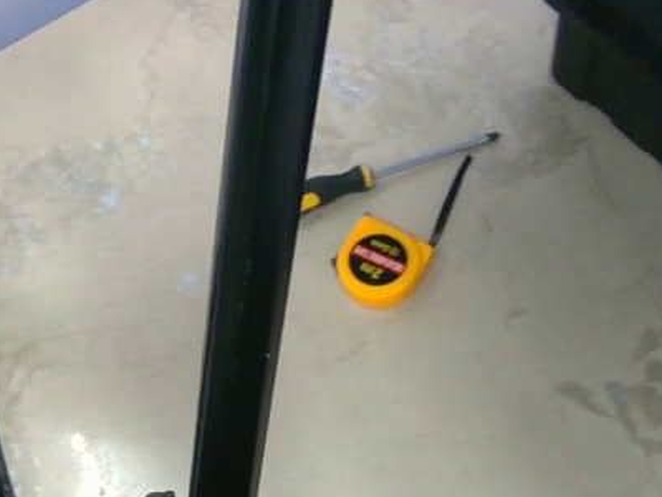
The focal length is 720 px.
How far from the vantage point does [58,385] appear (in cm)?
51.5

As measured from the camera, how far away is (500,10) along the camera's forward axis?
0.622m

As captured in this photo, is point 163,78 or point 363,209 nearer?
point 363,209

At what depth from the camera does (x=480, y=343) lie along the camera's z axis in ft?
1.625

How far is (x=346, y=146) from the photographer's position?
0.581 metres

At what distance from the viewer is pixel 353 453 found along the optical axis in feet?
1.541

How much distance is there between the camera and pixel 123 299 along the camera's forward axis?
543 mm

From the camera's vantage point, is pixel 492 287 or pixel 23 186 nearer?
pixel 492 287

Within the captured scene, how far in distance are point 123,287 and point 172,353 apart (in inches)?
2.87

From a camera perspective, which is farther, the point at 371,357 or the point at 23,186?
the point at 23,186

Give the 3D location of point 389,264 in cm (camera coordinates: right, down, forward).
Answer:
(3.7, 1.2, 50.7)

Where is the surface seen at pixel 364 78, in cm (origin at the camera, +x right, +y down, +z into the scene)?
(2.4, -13.6, 60.9)

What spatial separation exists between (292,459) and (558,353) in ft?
0.604

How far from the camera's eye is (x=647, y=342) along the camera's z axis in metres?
0.484

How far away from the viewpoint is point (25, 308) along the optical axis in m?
0.549

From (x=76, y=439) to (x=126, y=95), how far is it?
31.3 cm

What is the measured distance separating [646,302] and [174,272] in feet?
1.061
